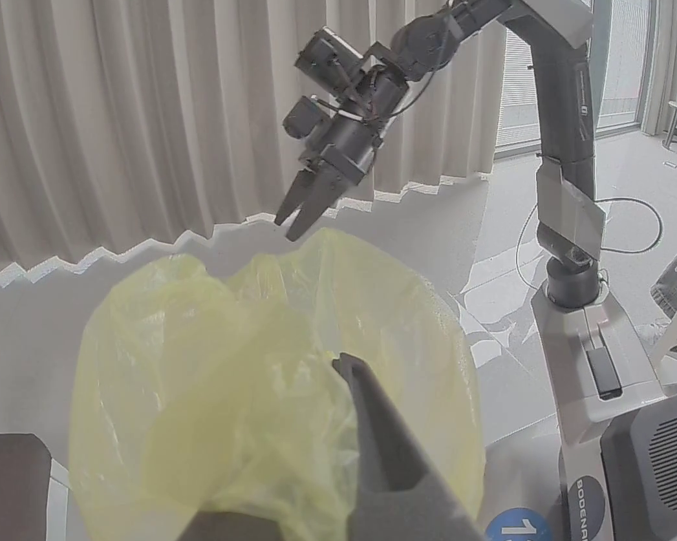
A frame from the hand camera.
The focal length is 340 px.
Q1. Tell me how far into the scene pixel (465,300) sits, measured from the camera.
A1. The depth is 1.133 meters.

Q2. Depth ordering question: pixel (365,216) in front of pixel (233,166) relative to the camera?
A2. No.

Q3. Out of pixel (458,134) and pixel (207,81), which is closer in?
A3. Pretty sure it's pixel (207,81).

Q4. Straight-line distance, pixel (365,216) to pixel (57,97)?
A4. Roughly 1.409 meters in a straight line.

Q5. Distance from pixel (78,46) to pixel (207,81)?
A5. ~0.509 meters

Q6. What is the Euclidean distance between pixel (233,166) and pixel (458,134)?
A6. 1.185 meters

